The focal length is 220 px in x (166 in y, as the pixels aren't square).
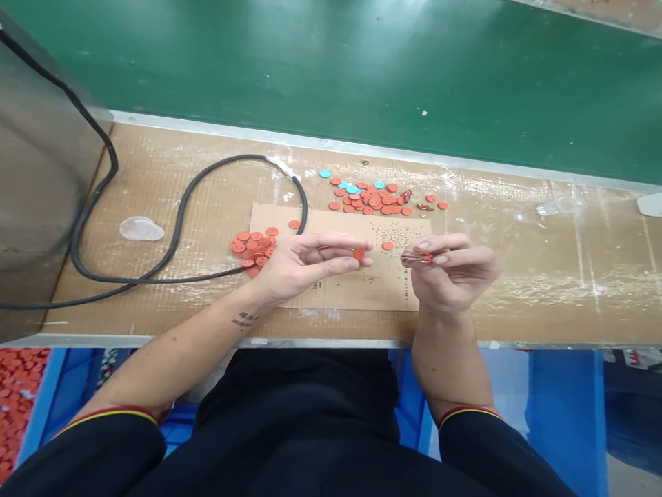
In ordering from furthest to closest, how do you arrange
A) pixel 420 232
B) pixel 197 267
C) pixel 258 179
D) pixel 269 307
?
pixel 420 232, pixel 258 179, pixel 197 267, pixel 269 307

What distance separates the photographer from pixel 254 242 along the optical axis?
29.7 cm

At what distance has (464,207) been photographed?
0.40 metres

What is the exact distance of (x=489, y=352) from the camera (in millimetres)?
592

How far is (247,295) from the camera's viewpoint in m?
0.21

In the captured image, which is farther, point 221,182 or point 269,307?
point 221,182

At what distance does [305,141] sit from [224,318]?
36.7 centimetres

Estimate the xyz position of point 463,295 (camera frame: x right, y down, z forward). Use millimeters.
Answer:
(119, 57, 210)

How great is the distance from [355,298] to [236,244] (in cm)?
19.9

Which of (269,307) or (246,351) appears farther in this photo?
(246,351)

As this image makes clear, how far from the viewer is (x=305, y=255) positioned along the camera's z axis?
0.23 metres

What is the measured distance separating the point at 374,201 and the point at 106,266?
39.9 cm

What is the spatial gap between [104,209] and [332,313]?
36.6 cm

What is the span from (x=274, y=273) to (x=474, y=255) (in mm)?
167

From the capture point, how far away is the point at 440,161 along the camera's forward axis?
413 millimetres

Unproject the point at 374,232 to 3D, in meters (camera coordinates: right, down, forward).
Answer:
(0.065, -0.032, 0.346)

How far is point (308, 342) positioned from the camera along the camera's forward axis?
29.9 centimetres

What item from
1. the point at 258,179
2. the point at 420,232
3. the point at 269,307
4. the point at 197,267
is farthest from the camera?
the point at 420,232

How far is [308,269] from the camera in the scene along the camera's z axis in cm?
19.2

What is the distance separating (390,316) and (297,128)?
1.395 feet

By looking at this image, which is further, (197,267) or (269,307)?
(197,267)

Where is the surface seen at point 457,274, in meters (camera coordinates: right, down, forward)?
(0.121, 0.033, 0.223)

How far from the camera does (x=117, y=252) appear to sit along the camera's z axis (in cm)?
25.6
